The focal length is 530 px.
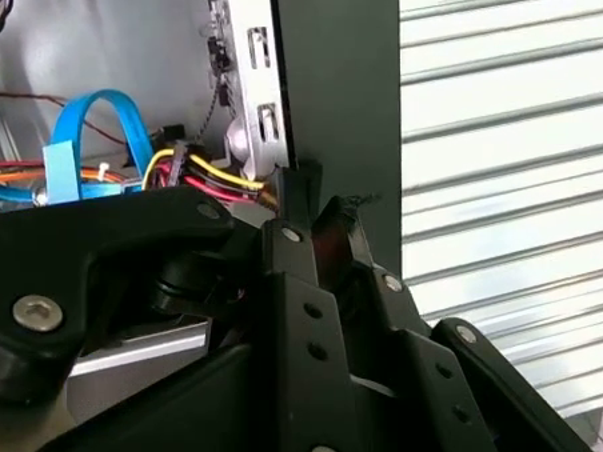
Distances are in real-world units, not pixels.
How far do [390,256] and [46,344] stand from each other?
14.0cm

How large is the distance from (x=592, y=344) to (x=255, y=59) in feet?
1.595

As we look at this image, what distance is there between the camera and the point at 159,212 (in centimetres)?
10.2

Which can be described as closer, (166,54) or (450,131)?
(166,54)

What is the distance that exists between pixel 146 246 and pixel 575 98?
14.91 inches

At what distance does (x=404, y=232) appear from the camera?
0.405m

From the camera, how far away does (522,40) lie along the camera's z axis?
35.7cm

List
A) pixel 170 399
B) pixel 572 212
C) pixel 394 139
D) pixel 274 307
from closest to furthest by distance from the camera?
pixel 170 399 → pixel 274 307 → pixel 394 139 → pixel 572 212

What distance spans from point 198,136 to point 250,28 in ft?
0.610

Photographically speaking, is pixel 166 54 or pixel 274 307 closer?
pixel 274 307

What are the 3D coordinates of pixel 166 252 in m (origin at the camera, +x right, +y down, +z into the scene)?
(-0.026, 0.005, 0.101)

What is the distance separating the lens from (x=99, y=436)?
0.060 metres

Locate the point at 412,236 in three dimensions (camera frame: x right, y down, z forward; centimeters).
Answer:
(8.4, 0.8, 40.7)

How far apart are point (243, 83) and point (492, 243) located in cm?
32.4

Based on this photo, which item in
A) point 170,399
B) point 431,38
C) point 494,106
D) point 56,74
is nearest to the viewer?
point 170,399

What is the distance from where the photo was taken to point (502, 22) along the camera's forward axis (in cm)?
34.8

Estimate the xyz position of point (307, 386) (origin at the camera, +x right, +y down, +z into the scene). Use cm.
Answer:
(0.1, 2.3, 7.4)

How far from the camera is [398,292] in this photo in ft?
0.409

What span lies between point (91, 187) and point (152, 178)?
2.29 inches

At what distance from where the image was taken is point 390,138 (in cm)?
17.1

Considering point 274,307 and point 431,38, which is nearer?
point 274,307

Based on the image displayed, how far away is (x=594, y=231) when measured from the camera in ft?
1.474

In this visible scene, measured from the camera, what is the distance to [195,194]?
117mm
